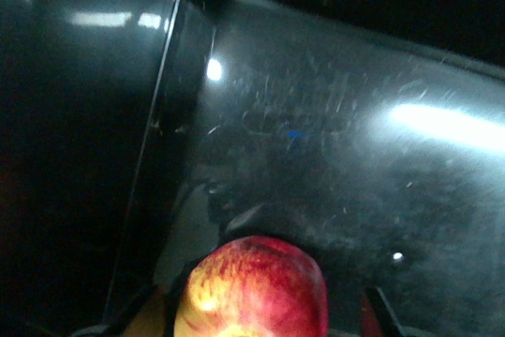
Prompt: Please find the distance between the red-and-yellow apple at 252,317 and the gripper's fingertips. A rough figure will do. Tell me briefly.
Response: 4 cm, roughly.

